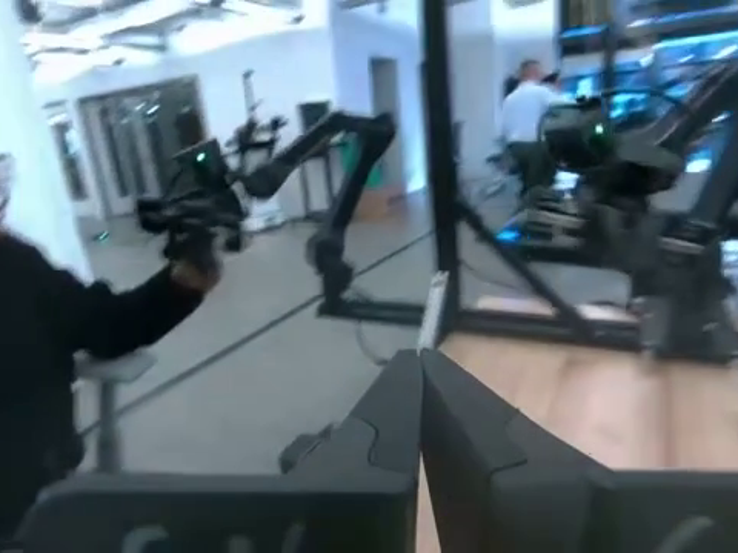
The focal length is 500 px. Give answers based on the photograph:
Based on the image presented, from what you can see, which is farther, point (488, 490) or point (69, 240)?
point (69, 240)

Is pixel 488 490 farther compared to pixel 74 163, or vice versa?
pixel 74 163

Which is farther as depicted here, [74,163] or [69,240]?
[74,163]

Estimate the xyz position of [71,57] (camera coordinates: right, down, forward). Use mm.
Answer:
(-3119, -2298, 5227)

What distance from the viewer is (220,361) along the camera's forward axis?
2729mm

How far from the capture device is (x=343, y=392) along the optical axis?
2.294 meters

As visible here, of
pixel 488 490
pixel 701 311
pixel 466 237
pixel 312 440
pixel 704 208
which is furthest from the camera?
pixel 466 237

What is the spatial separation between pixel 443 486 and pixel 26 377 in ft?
2.402

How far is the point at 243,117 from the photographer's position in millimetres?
5500

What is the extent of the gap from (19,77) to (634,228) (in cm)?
338.5

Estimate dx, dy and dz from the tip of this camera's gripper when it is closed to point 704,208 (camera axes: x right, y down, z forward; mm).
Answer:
(411, -105, 506)

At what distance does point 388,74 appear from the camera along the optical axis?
576.9 centimetres

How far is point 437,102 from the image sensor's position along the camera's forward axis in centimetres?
74.9

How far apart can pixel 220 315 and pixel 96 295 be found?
271.0 centimetres

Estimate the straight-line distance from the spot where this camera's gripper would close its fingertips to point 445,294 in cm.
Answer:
73.8

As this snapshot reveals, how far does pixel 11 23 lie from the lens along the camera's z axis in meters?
2.771

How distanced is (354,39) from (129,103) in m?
2.540

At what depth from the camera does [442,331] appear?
2.793 ft

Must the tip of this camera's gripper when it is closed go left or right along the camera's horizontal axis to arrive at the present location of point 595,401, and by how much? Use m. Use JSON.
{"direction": "right", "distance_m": 0.279}

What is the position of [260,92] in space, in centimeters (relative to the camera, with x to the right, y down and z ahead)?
(-118.7, -201.5, 547.1)

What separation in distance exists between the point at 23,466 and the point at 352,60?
18.514 ft

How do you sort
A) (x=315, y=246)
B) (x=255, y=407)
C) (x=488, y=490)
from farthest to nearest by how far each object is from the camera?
(x=255, y=407) > (x=315, y=246) > (x=488, y=490)

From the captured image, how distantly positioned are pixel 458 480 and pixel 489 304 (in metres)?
0.883

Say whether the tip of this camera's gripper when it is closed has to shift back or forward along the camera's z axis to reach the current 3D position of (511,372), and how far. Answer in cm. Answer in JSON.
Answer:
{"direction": "forward", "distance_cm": 61.3}

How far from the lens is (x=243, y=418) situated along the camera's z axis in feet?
7.054

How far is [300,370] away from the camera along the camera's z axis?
8.359ft

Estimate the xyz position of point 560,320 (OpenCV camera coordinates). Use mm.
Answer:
(322, 74, 828)
